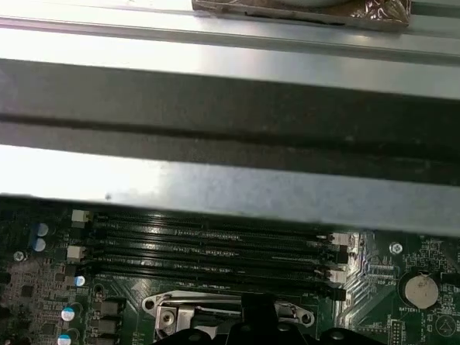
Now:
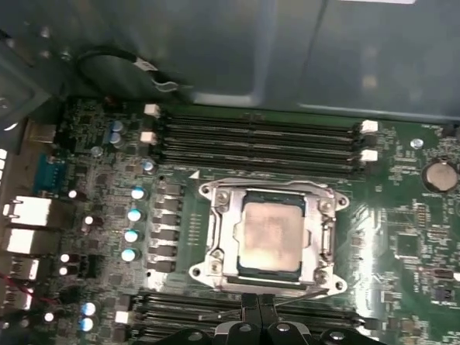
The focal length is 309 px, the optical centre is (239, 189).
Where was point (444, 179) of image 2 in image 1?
[423, 295]
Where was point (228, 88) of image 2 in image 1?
hidden
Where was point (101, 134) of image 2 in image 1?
[26, 233]
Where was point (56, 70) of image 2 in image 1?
out of view
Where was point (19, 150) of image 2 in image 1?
out of view
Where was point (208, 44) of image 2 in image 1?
hidden
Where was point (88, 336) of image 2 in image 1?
out of view
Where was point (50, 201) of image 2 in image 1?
out of view
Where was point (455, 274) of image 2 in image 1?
out of view
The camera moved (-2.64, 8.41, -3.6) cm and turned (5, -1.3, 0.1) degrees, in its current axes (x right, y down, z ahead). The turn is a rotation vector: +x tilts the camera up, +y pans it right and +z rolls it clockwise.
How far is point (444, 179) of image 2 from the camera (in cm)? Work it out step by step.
Same point in image 1: (423, 295)
Lens distortion: small
With the camera's turn undone = (423, 295) rotated by (-5, 1.3, -0.1) degrees = (440, 328)
Parallax in y = 328 − 179 = 149 px
Pixels from centre = 328 − 189 = 139 px
Depth = (focal length × move down − pixels from centre × move ahead) ÷ parallax = (309 × 8.41 − 139 × (-3.6)) ÷ 149 = (2598.69 − (-500.4)) ÷ 149 = 3099.09 ÷ 149 = 20.8 cm
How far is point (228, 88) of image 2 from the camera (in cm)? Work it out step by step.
Same point in image 1: hidden, so can't triangulate
Estimated depth ≈ 21.2 cm
